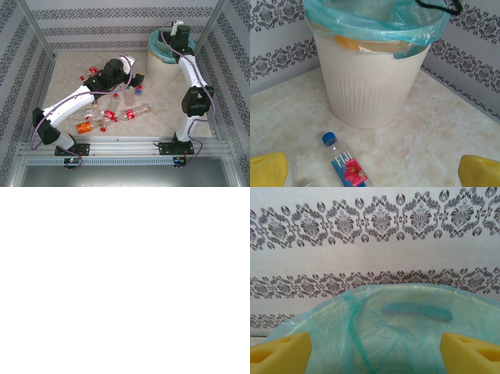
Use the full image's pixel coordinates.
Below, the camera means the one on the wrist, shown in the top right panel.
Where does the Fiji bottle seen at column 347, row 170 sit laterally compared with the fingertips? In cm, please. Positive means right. -5.1
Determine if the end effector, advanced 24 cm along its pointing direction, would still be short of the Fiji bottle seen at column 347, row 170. no
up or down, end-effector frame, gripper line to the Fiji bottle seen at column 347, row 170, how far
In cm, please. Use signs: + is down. 21.1
